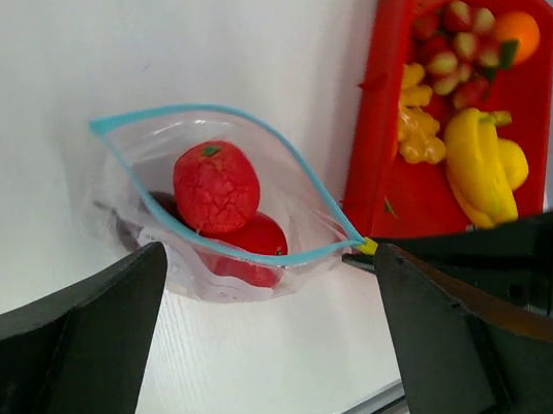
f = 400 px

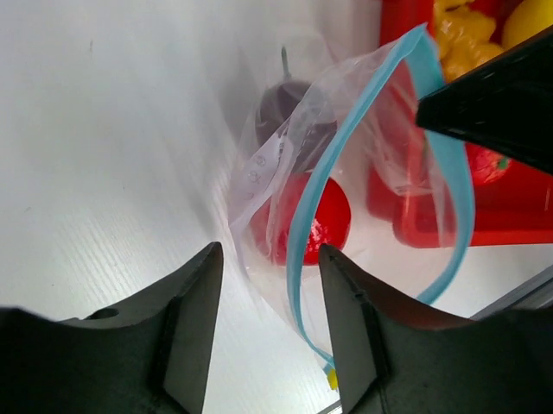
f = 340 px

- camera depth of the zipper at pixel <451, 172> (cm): 15.7
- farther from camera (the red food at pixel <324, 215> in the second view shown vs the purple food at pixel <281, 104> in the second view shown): purple food
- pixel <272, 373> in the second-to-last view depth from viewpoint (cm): 41.9
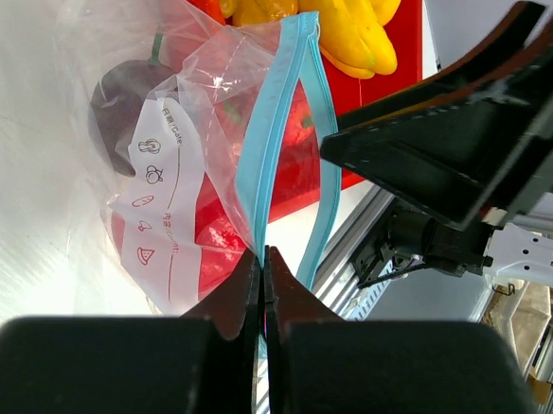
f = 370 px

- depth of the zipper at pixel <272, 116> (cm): 12.4
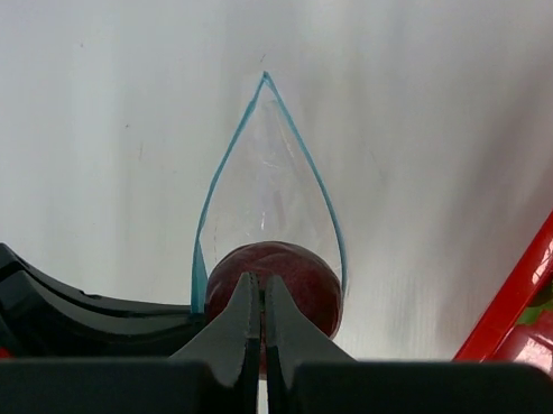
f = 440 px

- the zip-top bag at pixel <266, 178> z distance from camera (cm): 36.1
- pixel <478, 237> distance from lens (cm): 29.0
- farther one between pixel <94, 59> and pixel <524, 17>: pixel <94, 59>
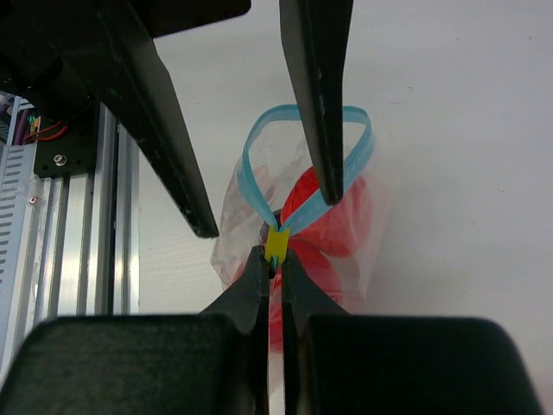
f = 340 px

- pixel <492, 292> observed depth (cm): 32.0
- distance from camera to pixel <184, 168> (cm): 9.8
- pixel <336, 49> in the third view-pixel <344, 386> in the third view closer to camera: pixel <344, 386> in the third view
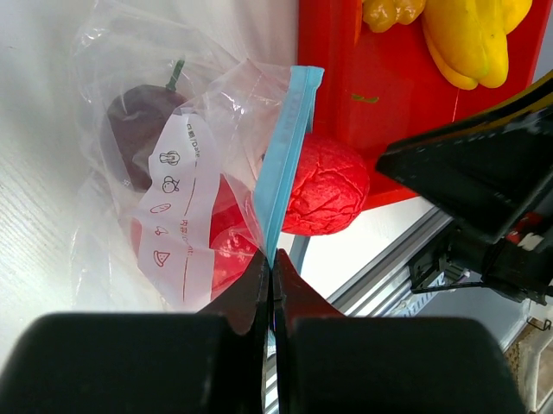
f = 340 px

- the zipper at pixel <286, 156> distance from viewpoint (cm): 12.6
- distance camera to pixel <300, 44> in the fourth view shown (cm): 34.1
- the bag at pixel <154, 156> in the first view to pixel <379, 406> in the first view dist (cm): 39.5
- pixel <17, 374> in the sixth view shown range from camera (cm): 2.9
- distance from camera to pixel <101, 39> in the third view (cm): 26.2
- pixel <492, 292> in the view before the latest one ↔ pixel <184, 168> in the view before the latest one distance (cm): 33.2
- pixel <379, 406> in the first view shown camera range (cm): 49.1
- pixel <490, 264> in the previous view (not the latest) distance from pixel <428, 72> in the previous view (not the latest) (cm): 24.7
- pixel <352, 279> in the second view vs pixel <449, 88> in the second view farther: pixel <449, 88> in the second view
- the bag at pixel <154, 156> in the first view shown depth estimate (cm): 35.8
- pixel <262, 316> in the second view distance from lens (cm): 31.7
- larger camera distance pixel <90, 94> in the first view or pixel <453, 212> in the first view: pixel <453, 212> in the first view
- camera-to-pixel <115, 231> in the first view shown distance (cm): 35.3
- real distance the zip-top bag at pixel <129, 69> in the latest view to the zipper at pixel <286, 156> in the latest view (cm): 16.3
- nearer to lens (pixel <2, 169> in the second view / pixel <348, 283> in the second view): pixel <348, 283> in the second view
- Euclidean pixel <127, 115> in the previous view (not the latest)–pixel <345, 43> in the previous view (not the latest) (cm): 5.8
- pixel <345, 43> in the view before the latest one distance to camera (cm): 8.5
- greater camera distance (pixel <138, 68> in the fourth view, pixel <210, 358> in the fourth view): pixel <138, 68> in the fourth view
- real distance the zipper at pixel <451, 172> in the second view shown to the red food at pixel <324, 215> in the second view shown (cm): 9.8
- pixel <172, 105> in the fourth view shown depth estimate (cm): 40.2
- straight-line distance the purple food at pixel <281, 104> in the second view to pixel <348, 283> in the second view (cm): 23.2
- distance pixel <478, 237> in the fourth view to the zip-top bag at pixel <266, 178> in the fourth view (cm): 16.4
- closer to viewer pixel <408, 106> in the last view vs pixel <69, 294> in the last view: pixel <69, 294> in the last view
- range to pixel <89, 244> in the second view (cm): 26.4
